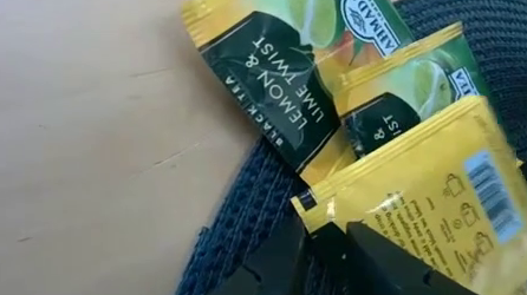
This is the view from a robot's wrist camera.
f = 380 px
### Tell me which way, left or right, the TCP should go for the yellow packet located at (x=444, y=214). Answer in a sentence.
Horizontally, the yellow packet located at (x=444, y=214) is offset from the gripper to the right.

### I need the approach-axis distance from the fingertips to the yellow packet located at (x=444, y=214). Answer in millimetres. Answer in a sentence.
The axial distance from the jaws to the yellow packet located at (x=444, y=214) is 10mm.

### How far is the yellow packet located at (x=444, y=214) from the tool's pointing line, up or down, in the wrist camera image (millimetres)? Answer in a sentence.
Aligning the fingers with the yellow packet located at (x=444, y=214), as seen in the wrist camera, takes a vertical move of 2mm up.

